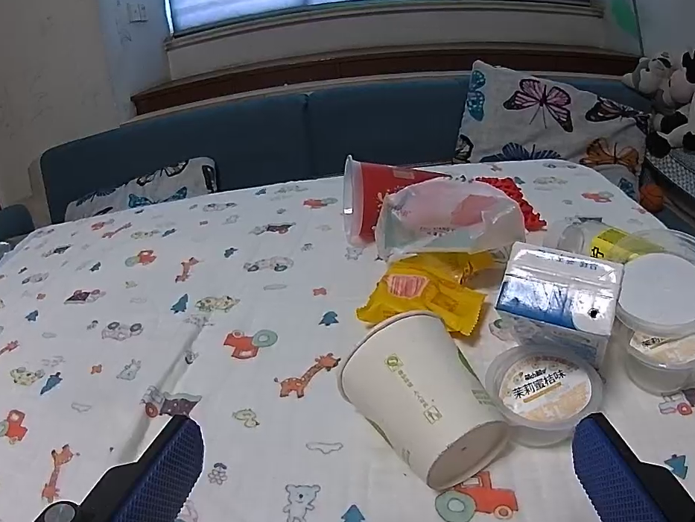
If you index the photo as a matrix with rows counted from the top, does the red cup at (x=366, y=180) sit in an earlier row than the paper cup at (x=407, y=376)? Yes.
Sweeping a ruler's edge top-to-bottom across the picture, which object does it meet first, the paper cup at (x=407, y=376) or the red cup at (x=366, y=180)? The red cup.
